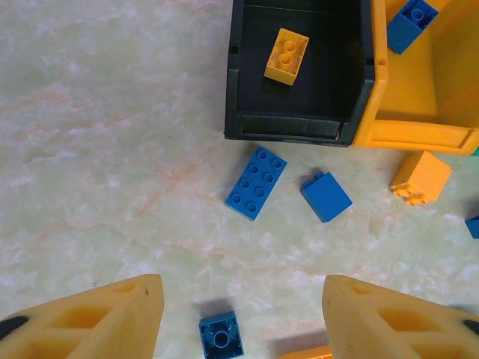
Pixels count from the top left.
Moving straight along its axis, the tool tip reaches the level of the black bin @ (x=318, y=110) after 24 centimeters.
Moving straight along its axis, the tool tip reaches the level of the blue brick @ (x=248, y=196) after 16 centimeters.
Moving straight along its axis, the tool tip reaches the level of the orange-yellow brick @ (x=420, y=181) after 17 centimeters.
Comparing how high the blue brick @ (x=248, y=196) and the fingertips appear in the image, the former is higher.
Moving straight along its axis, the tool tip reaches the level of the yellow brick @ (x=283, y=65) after 24 centimeters.
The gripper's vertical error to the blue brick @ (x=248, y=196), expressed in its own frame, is 7 centimeters down.
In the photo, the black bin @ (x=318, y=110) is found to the right of the gripper.
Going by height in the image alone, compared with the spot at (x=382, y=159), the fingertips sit lower.
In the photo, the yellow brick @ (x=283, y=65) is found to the right of the gripper.
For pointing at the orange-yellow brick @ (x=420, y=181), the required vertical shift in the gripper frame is down.
